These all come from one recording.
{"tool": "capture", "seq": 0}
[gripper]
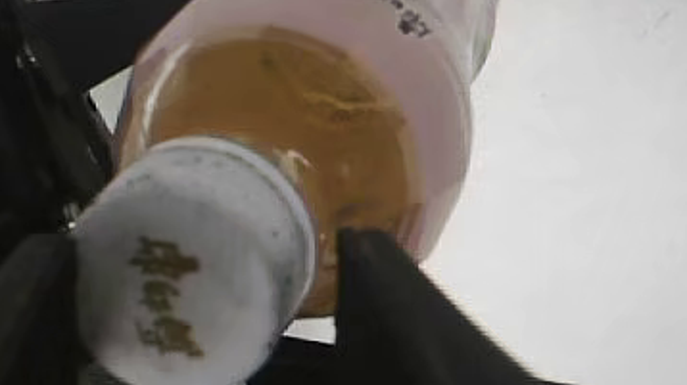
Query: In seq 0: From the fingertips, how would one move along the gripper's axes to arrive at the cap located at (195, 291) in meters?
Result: left 0.002 meters, up 0.011 meters and back 0.013 meters
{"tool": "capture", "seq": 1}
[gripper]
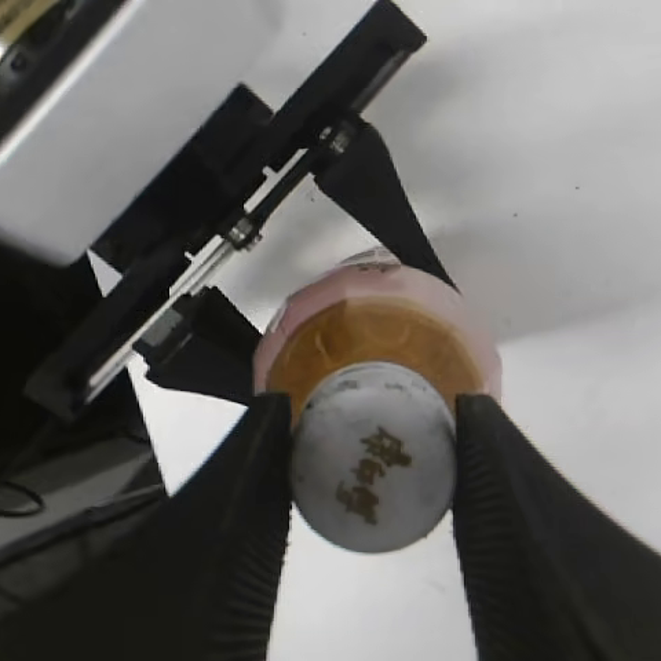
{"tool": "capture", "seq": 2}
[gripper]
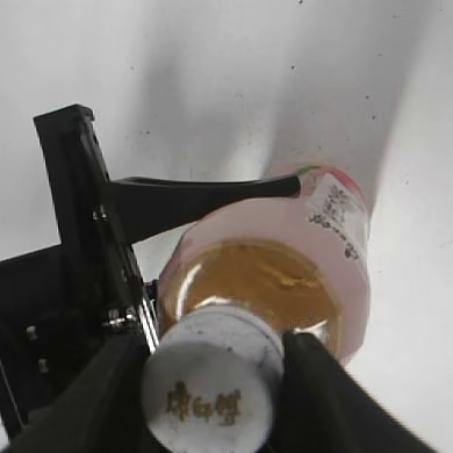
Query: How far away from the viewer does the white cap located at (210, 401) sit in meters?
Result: 0.107 meters
